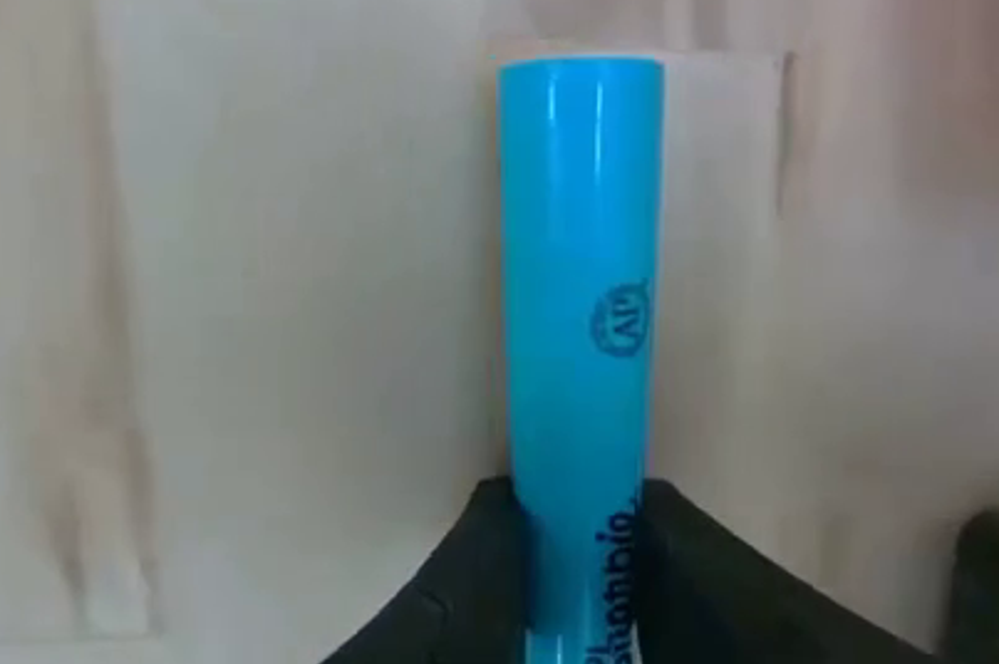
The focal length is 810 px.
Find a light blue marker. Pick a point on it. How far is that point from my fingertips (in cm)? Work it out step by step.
Where the fingertips would meet: at (576, 506), depth ≈ 10.9 cm
Light blue marker: at (581, 102), depth ≈ 8.2 cm
Ahead = object depth - fingertip depth = 8.2 - 10.9 = -2.7 cm
Right of the fingertips ≈ -0.2 cm
Down from the fingertips ≈ -4.6 cm
Distance = sqrt(ahead^2 + right^2 + down^2) = sqrt((-2.7)^2 + (-0.2)^2 + (-4.6)^2) = 5.3 cm
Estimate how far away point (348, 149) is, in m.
0.096
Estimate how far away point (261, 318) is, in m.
0.100
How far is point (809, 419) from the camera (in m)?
0.111
